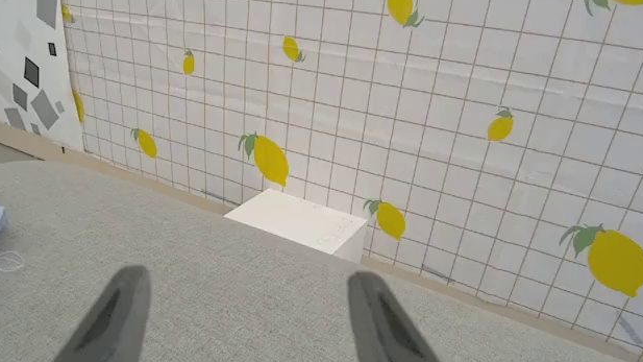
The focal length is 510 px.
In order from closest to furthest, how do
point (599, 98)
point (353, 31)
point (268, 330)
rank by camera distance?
point (268, 330) < point (599, 98) < point (353, 31)

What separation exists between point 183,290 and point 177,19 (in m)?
0.799

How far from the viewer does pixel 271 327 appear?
13.02 inches

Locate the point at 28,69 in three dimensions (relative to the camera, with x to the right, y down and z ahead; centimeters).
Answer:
(-77.0, -30.2, 128.3)

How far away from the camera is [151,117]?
44.88 inches

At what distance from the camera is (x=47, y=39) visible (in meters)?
1.206

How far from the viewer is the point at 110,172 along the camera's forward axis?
128.5 centimetres

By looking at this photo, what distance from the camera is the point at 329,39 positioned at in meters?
0.900

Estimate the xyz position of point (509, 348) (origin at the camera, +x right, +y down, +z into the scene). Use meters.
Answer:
(0.121, 0.110, 0.349)

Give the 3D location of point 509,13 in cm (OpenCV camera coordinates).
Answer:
(25.0, -22.6, 77.7)

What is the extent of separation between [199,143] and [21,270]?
77.0 cm

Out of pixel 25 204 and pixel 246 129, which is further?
pixel 246 129

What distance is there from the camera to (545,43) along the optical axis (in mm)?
768

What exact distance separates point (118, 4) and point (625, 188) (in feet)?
3.194

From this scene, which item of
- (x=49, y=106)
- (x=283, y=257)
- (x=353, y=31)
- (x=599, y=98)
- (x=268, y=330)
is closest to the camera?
(x=268, y=330)

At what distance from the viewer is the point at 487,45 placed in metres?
0.800

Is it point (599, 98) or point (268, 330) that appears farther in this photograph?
point (599, 98)

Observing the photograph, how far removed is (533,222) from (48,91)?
1158 mm

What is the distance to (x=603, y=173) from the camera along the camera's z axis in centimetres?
78.4

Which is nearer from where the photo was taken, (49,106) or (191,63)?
(191,63)

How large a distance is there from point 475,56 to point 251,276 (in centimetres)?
56.2

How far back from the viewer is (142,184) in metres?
1.233
